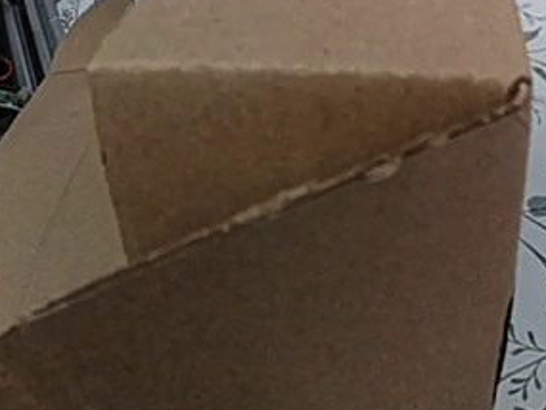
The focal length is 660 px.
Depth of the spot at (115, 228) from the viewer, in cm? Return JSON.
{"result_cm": 20.4}
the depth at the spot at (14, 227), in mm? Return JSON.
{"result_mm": 219}
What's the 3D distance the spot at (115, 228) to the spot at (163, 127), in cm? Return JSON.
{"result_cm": 14.0}
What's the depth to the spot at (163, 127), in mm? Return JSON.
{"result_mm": 71}
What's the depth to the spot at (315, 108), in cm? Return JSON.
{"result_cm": 6.6}
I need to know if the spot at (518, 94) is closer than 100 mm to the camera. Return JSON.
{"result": true}
